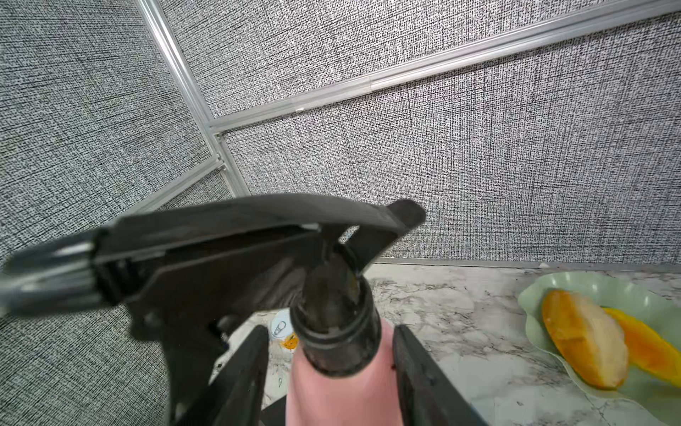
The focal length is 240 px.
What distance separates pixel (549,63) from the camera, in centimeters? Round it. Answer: 39 cm
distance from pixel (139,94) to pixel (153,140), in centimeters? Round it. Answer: 10 cm
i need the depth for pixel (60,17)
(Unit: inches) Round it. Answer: 17 in
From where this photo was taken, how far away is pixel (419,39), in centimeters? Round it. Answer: 43 cm
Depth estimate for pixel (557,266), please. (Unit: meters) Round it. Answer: 0.55 m
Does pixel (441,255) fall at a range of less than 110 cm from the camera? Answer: yes
